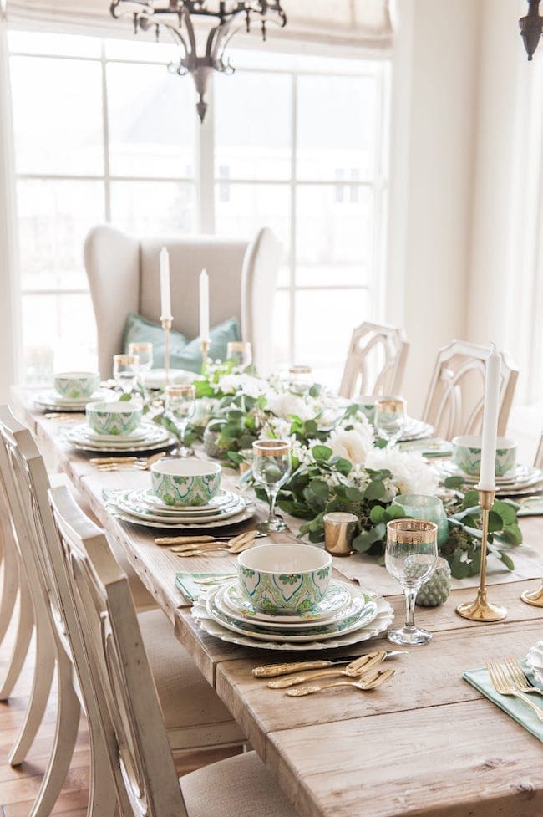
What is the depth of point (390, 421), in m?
2.037
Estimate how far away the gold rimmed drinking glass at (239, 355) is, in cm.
296.7
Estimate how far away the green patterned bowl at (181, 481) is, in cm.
164.0
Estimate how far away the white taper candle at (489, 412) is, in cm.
125.0
